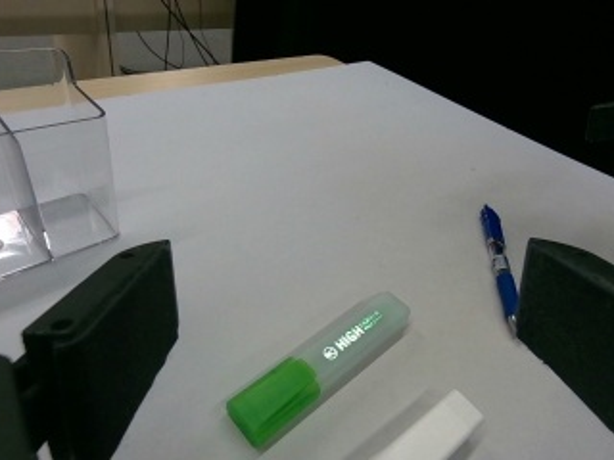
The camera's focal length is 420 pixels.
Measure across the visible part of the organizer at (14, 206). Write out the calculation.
True span ≈ 12.4 cm
Edge pixels: (0, 53), (13, 273)
Span in the image = √((13 − 0)² + (273 − 53)²) = 220 px
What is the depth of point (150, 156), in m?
0.352
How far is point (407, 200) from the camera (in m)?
0.374
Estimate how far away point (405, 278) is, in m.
0.294
